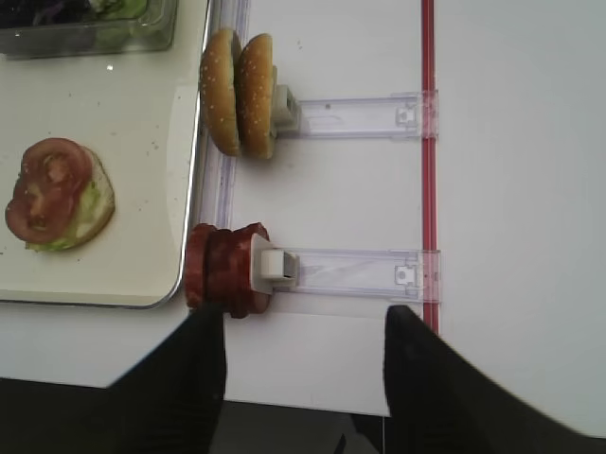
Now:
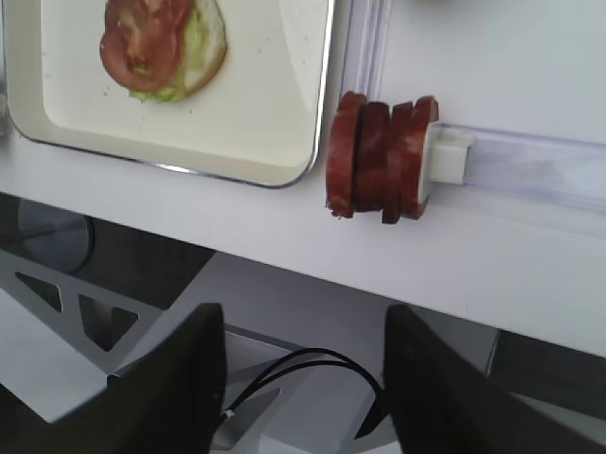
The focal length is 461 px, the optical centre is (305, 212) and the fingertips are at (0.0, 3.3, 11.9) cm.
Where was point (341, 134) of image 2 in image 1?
[193, 246]
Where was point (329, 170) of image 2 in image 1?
[186, 271]
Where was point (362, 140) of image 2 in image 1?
[210, 251]
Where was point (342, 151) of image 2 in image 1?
[194, 257]
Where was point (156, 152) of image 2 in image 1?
[44, 295]
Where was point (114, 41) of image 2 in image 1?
[19, 205]
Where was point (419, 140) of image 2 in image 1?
[248, 243]
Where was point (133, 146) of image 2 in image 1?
[21, 292]
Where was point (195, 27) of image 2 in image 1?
[89, 192]
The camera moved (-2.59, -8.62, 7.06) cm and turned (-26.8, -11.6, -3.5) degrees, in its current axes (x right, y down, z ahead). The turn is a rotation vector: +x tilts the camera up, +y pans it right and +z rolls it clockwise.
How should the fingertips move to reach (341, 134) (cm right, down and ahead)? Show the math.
In image 1: (193, 246)
Lens distortion: small
Without the rotation = (193, 246) rotated by (26.8, 11.6, 3.5) degrees = (290, 17)
Shift in y = 17 - 134 = -117 px
Pixels from centre = 17 - 212 = -195 px
Depth = (focal length * move down - pixels from centre * move ahead) / shift = (461 * (-8.62) - (-195) * 7.06) / (-117) = (-3973.82 - (-1376.7)) / (-117) = -2597.12 / (-117) = 22.2 cm
Right of the camera = (x - centre x) * depth / focal length = (341 - 305) * 22.2 / 461 = 1.7 cm
Down from the camera = (y - centre y) * depth / focal length = (134 - 212) * 22.2 / 461 = -3.8 cm
From the fingertips = (right, down, depth) - fingertips = (1.7, -3.8, 22.2) - (0.0, 3.3, 11.9) = (1.7, -7.1, 10.3) cm
Between the fingers? no
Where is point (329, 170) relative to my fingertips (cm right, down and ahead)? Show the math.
In image 1: (186, 271)
Lens distortion: small
Without the rotation = (186, 271) rotated by (26.8, 11.6, 3.5) degrees = (283, 45)
Shift in y = 45 - 170 = -125 px
Pixels from centre = 45 - 212 = -167 px
Depth = (focal length * move down - pixels from centre * move ahead) / shift = (461 * (-8.62) - (-167) * 7.06) / (-125) = (-3973.82 - (-1179.02)) / (-125) = -2794.8 / (-125) = 22.4 cm
Right of the camera = (x - centre x) * depth / focal length = (329 - 305) * 22.4 / 461 = 1.2 cm
Down from the camera = (y - centre y) * depth / focal length = (170 - 212) * 22.4 / 461 = -2.0 cm
From the fingertips = (right, down, depth) - fingertips = (1.2, -2.0, 22.4) - (0.0, 3.3, 11.9) = (1.2, -5.3, 10.5) cm
Between the fingers? no
